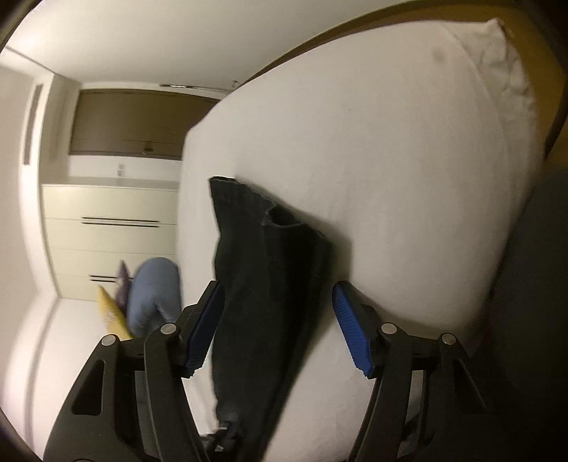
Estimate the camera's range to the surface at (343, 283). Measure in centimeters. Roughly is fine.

12

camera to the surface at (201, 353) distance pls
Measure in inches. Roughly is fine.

3

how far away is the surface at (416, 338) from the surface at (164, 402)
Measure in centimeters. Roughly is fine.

10

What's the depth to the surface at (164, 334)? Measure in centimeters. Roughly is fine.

7

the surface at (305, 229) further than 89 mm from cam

yes

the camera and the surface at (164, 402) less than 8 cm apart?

yes

